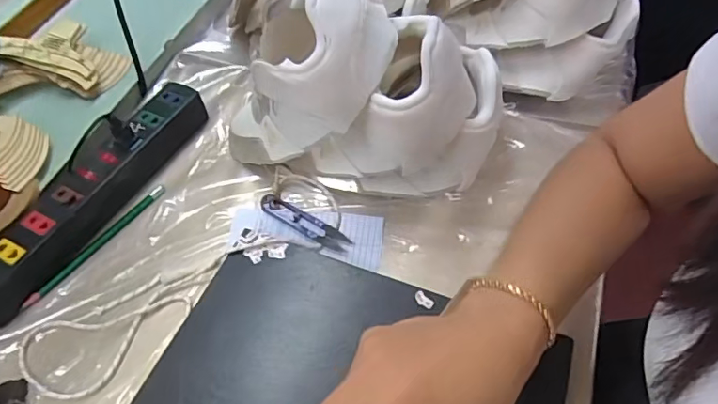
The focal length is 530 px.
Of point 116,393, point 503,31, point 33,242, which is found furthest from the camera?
point 503,31

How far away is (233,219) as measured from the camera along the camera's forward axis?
0.522 metres

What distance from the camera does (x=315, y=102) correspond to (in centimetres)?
43.7

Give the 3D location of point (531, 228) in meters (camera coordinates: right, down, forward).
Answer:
(0.116, 0.018, 0.355)

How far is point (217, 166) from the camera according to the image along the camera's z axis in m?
0.572

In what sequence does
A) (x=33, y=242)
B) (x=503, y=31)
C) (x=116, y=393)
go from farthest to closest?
(x=503, y=31) → (x=33, y=242) → (x=116, y=393)

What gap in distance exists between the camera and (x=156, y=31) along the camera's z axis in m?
1.323

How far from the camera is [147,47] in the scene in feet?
4.362

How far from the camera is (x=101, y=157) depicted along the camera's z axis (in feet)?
1.759

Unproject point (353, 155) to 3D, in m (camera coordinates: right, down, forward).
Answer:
(-0.005, -0.043, 0.491)

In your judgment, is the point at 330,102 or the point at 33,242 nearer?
the point at 330,102

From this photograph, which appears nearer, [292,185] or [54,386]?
[54,386]

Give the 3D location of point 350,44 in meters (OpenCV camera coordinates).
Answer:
(-0.007, -0.126, 0.422)

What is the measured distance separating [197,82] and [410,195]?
317mm

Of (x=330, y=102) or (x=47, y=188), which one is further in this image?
(x=47, y=188)

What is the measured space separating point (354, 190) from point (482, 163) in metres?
0.133

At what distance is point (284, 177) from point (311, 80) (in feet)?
0.483

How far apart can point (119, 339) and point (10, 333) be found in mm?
102

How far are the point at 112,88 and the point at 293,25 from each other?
0.255 meters

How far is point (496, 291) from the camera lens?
1.026ft

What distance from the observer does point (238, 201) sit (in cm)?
53.9

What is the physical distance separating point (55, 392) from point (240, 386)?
0.519 feet

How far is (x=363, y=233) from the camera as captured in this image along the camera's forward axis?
1.653ft
